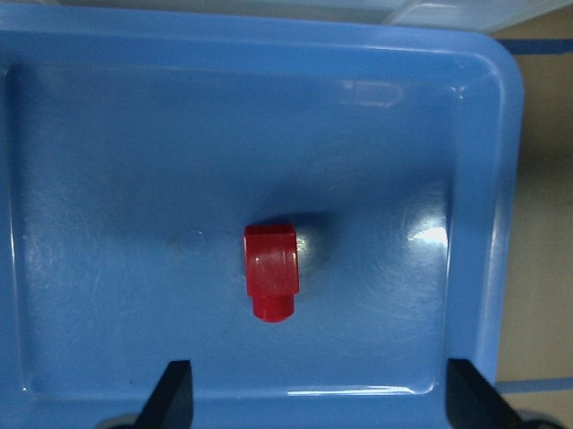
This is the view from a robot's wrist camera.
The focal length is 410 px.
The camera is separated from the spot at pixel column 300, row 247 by 27.4 cm.
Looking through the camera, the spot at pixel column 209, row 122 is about 25.7 cm away.
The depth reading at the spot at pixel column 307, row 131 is 26.3 cm.
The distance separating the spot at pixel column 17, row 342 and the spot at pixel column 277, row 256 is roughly 17.9 cm.
